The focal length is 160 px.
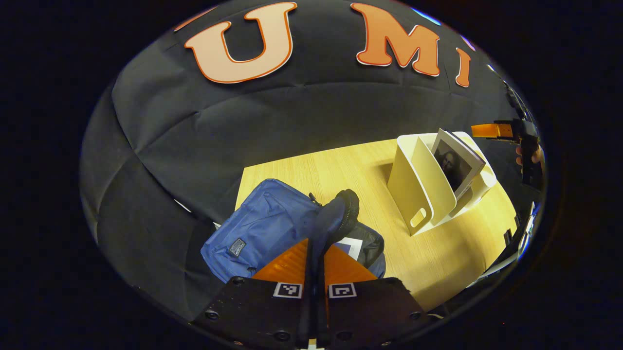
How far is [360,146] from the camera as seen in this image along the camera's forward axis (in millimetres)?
648

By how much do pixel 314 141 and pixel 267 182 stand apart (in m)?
0.292

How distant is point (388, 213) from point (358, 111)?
39.9 centimetres

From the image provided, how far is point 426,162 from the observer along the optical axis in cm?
35.1

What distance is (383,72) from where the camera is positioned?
1.091ft

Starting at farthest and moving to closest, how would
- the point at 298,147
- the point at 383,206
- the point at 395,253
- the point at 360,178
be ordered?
the point at 298,147 > the point at 360,178 > the point at 383,206 > the point at 395,253

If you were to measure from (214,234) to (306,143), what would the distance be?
487mm

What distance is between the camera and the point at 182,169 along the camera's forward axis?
1.537 ft

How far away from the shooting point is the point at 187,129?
392mm

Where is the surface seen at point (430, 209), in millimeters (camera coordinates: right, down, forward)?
(251, 72, 250)

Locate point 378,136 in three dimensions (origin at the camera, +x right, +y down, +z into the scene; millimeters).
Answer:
(301, -214, 616)

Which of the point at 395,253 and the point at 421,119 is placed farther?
the point at 421,119

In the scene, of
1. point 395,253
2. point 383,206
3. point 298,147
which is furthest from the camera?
point 298,147

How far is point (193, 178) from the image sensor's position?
0.517 m

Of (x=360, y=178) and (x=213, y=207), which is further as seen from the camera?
(x=213, y=207)

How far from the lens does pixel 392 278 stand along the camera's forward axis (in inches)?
2.52

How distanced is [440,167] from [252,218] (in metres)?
0.523

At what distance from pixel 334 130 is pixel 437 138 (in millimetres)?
370

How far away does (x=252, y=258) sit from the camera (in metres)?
0.280

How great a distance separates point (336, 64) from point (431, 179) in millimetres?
451

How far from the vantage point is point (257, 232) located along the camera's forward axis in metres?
0.326

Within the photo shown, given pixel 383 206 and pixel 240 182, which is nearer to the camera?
pixel 383 206

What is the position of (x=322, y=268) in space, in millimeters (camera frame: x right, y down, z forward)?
(8, 69, 90)
